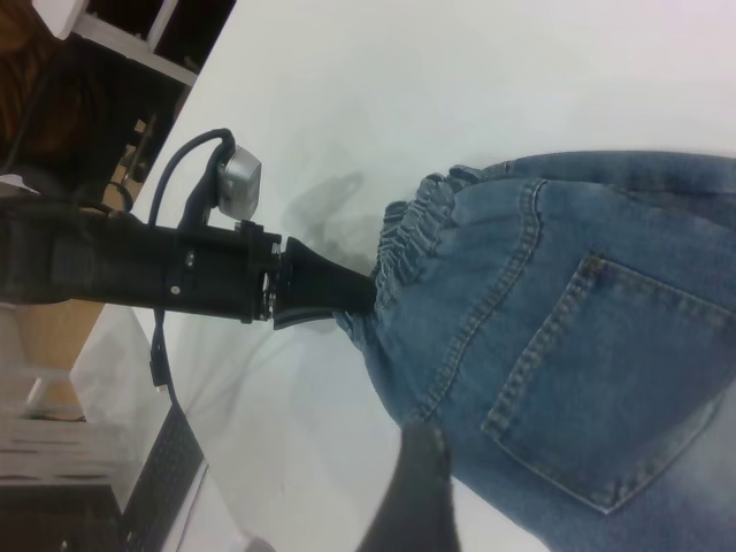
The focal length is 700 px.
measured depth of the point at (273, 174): 0.618m
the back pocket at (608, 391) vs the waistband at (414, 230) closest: the back pocket
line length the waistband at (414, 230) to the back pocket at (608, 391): 0.166m
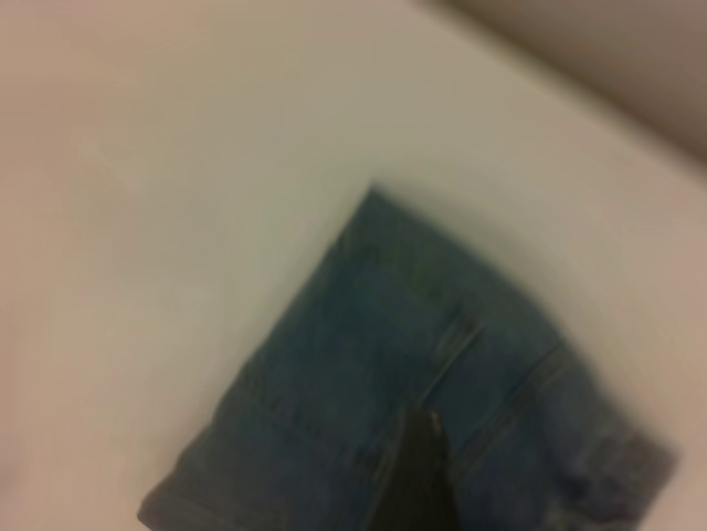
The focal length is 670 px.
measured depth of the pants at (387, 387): 0.437m
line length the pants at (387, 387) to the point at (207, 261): 0.147m
